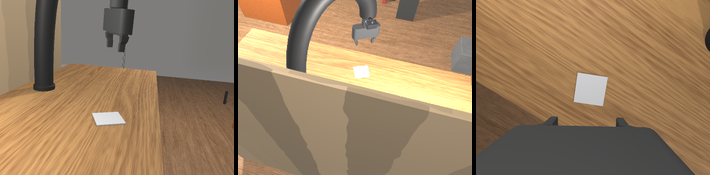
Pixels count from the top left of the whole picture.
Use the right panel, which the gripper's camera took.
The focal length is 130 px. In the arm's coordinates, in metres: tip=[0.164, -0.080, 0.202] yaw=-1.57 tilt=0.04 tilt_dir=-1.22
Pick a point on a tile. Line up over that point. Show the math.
Tile: at (590, 89)
Spot straight below the gripper: (589, 92)
Gap right in the picture ≈ 0.004 m
Gap up in the picture ≈ 0.008 m
Picture right, in the arm's axes = (cos(yaw), sin(yaw)) = (cos(-1.57), sin(-1.57)) = (0.001, -1.000)
Picture up, in the arm's axes = (-sin(yaw), cos(yaw)) = (1.000, 0.001)
Move = gap right · picture right + gap up · picture up = 0.004 · (0.001, -1.000) + 0.008 · (1.000, 0.001) = (0.008, -0.004) m
Goal = tip + move = (0.164, -0.080) + (0.008, -0.004) = (0.172, -0.084) m
Distance to move = √(0.008² + (-0.004)²) = 0.009 m
Already lined up (within 0.02 m)? 0.009 < 0.02, so yes
